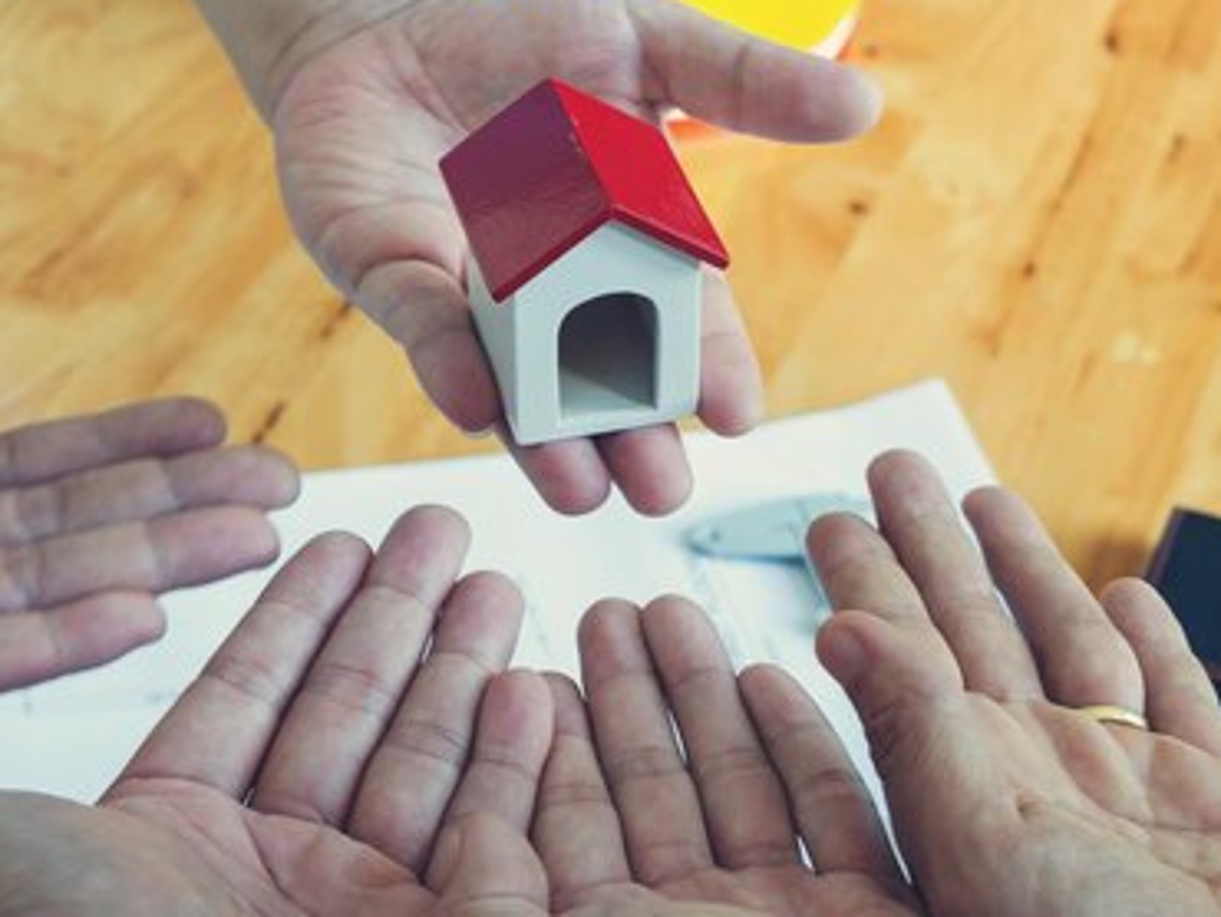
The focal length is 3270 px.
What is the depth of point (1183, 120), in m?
0.718
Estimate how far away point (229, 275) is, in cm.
68.0
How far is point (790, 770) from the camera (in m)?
0.543
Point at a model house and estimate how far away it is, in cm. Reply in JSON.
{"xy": [582, 265], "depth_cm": 53.4}
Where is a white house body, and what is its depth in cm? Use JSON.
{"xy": [595, 338], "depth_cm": 58.4}
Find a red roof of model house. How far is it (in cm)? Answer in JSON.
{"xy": [569, 186], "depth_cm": 53.1}
